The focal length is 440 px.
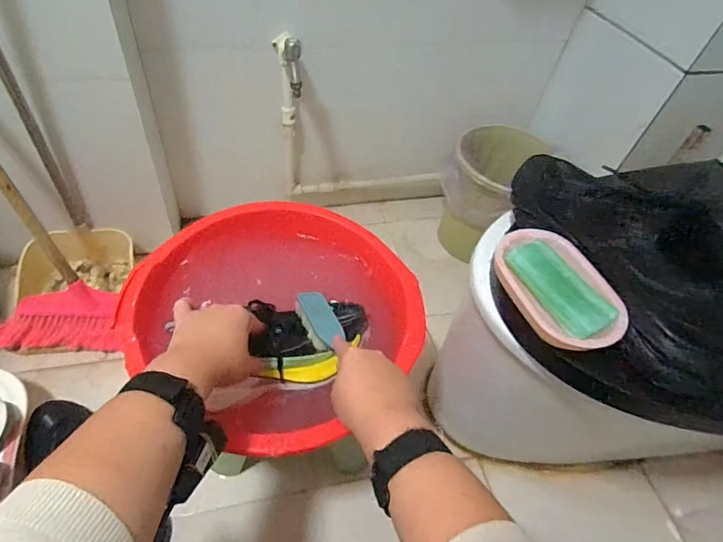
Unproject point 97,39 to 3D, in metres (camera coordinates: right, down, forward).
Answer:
(-0.464, -0.407, 0.711)

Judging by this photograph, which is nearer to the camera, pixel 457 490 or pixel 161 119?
pixel 457 490

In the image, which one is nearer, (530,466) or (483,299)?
(483,299)

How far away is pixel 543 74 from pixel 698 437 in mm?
810

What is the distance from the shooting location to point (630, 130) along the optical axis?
89.4cm

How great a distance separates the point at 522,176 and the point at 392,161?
60.1cm

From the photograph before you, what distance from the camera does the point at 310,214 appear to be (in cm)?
65.6

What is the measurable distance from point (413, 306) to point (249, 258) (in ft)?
0.83

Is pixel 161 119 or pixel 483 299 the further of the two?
pixel 161 119

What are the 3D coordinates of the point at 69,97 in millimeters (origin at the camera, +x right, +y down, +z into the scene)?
(-522, -311, 724)

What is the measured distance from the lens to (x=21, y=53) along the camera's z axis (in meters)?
0.61

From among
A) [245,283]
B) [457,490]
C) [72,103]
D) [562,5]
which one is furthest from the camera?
[562,5]

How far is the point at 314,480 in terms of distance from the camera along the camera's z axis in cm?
76.6

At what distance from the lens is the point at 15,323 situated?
793 millimetres

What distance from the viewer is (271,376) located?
521mm

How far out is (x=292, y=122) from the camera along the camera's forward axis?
926 millimetres

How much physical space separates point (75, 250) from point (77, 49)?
1.445 ft

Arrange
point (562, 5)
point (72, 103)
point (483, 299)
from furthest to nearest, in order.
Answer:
point (562, 5) > point (72, 103) > point (483, 299)

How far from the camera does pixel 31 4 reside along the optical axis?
59.0 centimetres

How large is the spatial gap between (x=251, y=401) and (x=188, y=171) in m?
0.71

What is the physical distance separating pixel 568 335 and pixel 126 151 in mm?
867

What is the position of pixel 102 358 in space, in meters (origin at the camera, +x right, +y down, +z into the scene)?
(-0.516, 0.171, 0.835)

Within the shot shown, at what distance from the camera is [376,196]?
1148 mm
